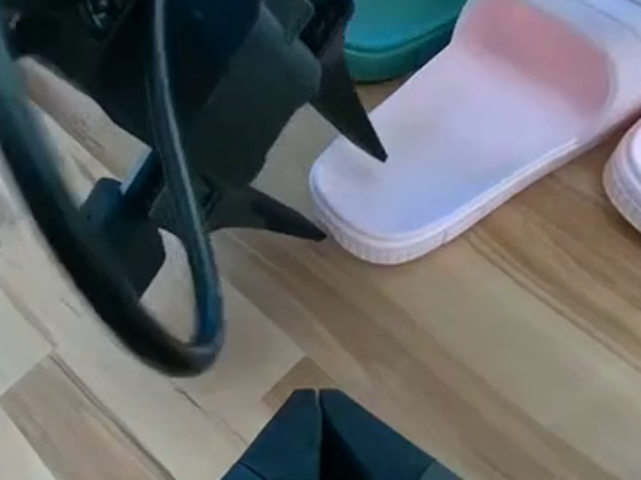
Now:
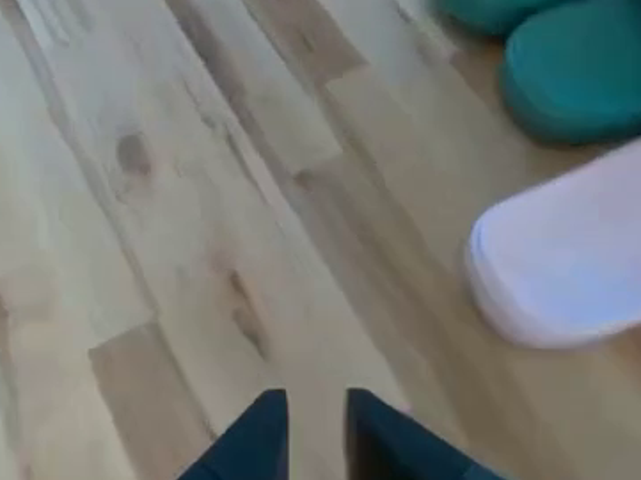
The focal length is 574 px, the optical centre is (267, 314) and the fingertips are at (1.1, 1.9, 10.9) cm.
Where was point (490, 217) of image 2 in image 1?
[323, 160]
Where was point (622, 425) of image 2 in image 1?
[493, 307]
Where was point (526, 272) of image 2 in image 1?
[366, 199]
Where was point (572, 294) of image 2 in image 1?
[411, 204]
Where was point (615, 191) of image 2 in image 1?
[429, 103]
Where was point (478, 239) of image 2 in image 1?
[316, 183]
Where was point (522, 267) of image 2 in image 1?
[362, 195]
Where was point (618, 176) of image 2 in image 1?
[428, 89]
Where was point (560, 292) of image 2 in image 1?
[401, 206]
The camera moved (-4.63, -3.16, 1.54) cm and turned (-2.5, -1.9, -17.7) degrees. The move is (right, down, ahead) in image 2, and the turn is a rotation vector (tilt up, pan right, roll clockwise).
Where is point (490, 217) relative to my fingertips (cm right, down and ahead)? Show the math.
Match in image 1: (323, 160)
Lens distortion: small
With the camera's turn undone = (323, 160) rotated by (2.5, 1.9, 17.7) degrees = (392, 160)
Disparity in x = 392 - 490 = -98 px
Pixels from centre = 392 - 267 = 125 px
Depth = (focal length * move right - pixels from centre * move ahead) / disparity = (574 * (-4.63) - 125 * 1.54) / (-98) = (-2657.62 - 192.5) / (-98) = -2850.12 / (-98) = 29.1 cm
Right of the camera = (x - centre x) * depth / focal length = (490 - 267) * 29.1 / 574 = 11.3 cm
Down from the camera = (y - centre y) * depth / focal length = (217 - 314) * 29.1 / 574 = -4.9 cm
Offset = (right, down, depth) - fingertips = (11.3, -4.9, 29.1) - (1.1, 1.9, 10.9) = (10.2, -6.8, 18.2) cm
Is that point where the fingertips would close? no
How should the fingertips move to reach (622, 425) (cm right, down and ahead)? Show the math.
Match in image 1: (493, 307)
Lens distortion: small
With the camera's turn undone = (493, 307) rotated by (2.5, 1.9, 17.7) degrees = (510, 355)
Disparity in x = 510 - 622 = -112 px
Pixels from centre = 510 - 267 = 243 px
Depth = (focal length * move right - pixels from centre * move ahead) / disparity = (574 * (-4.63) - 243 * 1.54) / (-112) = (-2657.62 - 374.22) / (-112) = -3031.84 / (-112) = 27.1 cm
Right of the camera ~ 16.9 cm
Down from the camera ~ 5.3 cm
Offset = (right, down, depth) - fingertips = (16.9, 5.3, 27.1) - (1.1, 1.9, 10.9) = (15.8, 3.4, 16.2) cm
Is that point where the fingertips would close? no
